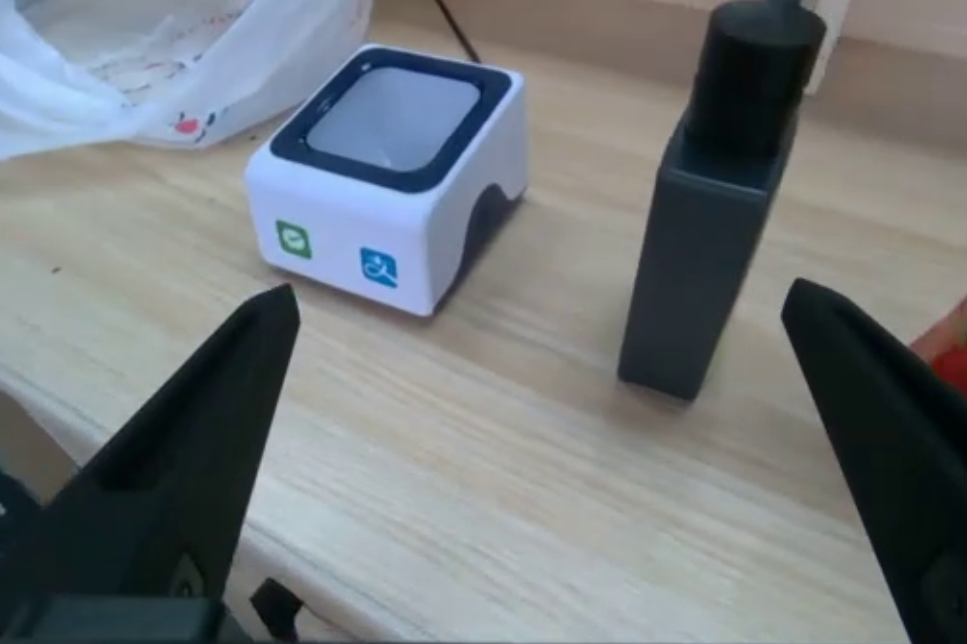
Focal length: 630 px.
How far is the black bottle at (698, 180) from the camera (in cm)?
18.5
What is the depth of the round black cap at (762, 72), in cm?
17.7
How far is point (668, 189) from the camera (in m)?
0.195
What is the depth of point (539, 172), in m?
0.374
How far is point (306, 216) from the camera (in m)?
0.284
